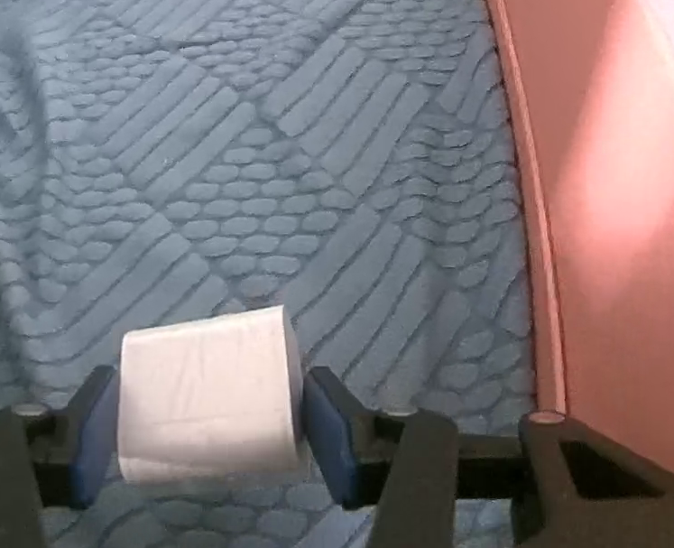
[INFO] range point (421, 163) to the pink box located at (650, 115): 6 in
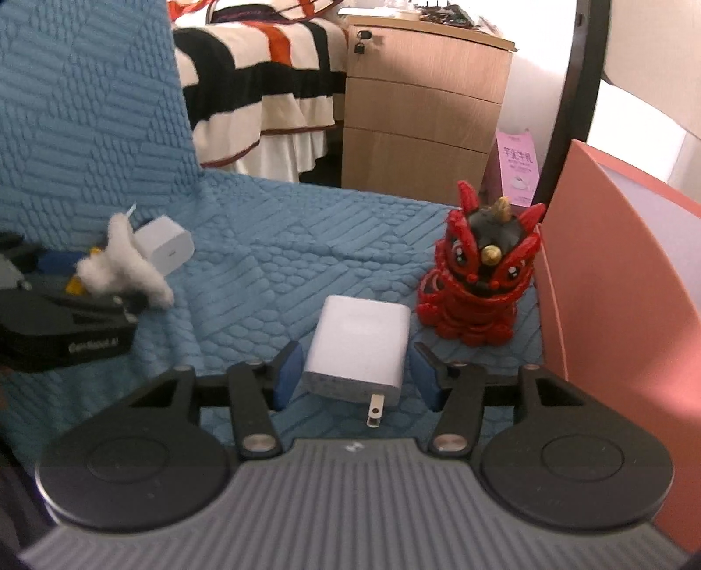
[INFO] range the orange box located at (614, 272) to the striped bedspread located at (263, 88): 24 in
